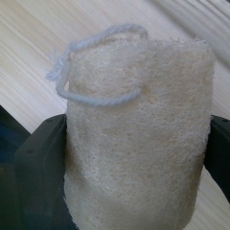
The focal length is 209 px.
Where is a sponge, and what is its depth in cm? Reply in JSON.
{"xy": [138, 139], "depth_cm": 7.2}
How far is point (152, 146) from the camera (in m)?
0.073
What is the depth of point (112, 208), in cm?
8.0
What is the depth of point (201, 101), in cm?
7.3
